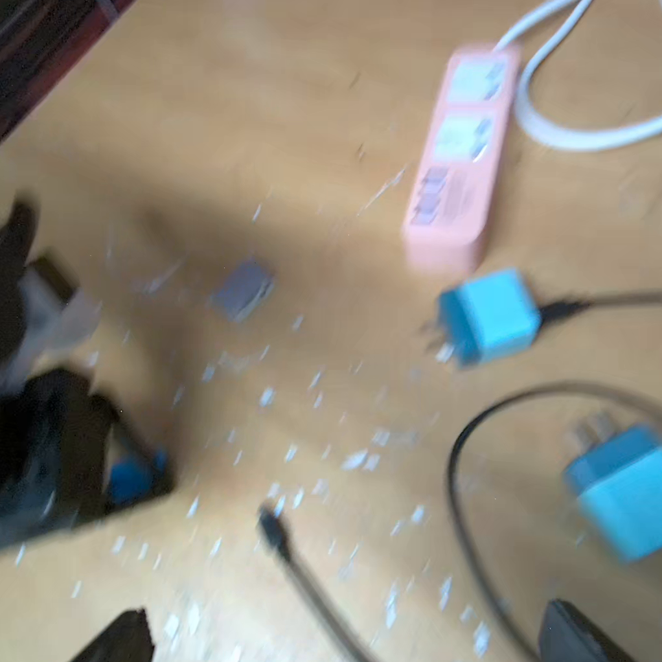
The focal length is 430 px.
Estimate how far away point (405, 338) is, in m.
0.276
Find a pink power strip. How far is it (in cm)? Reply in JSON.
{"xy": [446, 216], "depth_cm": 26.7}
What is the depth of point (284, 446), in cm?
27.0
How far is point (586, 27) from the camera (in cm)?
33.1
